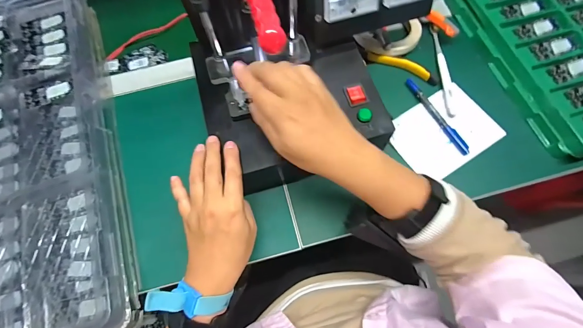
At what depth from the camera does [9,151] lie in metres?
0.412

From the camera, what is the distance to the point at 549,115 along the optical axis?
40.6 cm

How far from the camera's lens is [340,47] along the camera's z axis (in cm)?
41.0

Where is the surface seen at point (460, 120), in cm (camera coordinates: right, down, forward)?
(24.4, -6.3, 43.0)

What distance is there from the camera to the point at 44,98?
1.428ft

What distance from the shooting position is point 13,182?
38.4 cm

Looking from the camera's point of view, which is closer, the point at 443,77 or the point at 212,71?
the point at 212,71

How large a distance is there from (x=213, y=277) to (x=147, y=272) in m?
0.245

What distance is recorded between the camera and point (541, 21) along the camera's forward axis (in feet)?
1.542

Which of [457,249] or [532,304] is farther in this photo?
[457,249]

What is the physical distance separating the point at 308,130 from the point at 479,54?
0.384 metres

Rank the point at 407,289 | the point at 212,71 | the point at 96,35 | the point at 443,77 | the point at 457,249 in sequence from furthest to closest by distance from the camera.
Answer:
the point at 96,35 > the point at 443,77 > the point at 407,289 > the point at 212,71 > the point at 457,249

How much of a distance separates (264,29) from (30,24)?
54.3 cm

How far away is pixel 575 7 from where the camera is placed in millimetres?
491

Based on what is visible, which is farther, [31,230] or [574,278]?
[574,278]

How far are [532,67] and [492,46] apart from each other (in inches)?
2.53

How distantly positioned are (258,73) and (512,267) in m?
0.296

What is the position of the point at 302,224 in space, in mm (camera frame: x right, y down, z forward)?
(14, 78, 388)

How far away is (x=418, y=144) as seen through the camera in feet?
1.378

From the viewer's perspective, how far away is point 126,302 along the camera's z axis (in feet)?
1.081

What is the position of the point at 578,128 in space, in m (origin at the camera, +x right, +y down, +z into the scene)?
(0.382, -0.047, 0.397)

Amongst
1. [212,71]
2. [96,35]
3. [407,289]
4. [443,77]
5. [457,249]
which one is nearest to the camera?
[457,249]

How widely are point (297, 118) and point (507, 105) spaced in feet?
1.264
